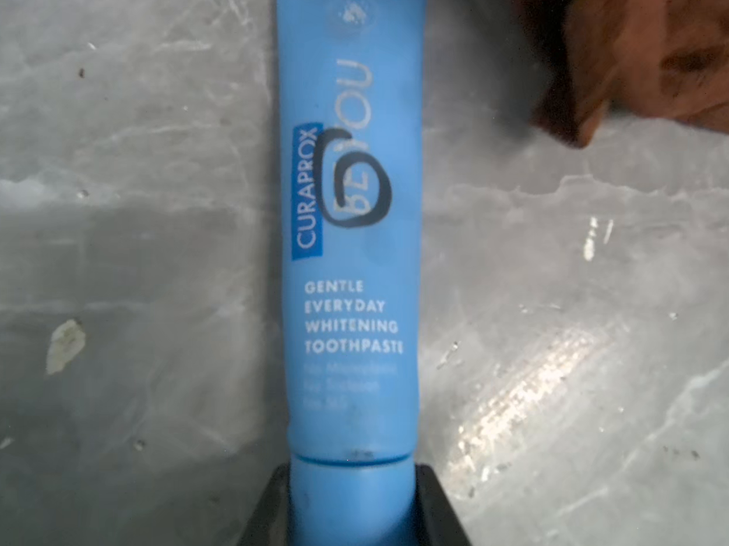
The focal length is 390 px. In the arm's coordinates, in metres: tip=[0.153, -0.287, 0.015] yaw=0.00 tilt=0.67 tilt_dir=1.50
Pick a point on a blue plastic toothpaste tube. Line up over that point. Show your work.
Blue plastic toothpaste tube: pixel (348, 214)
Going straight down, the gripper lands at: (363, 483)
Gap right in the image ≈ -0.005 m
Gap up in the image ≈ 0.058 m
Image right, in the arm's axes = (cos(yaw), sin(yaw)) = (cos(0.00), sin(0.00)) = (1.000, 0.000)
Image up, in the arm's axes = (-sin(yaw), cos(yaw)) = (0.000, 1.000)
Move = gap right · image right + gap up · image up = -0.005 · (1.000, 0.000) + 0.058 · (0.000, 1.000) = (-0.005, 0.058) m
Goal = tip + move = (0.153, -0.287) + (-0.005, 0.058) = (0.148, -0.229) m
Length of the move = √((-0.005)² + 0.058²) = 0.058 m
Lined up before moving (within 0.02 m)? 0.058 ≥ 0.02, so no
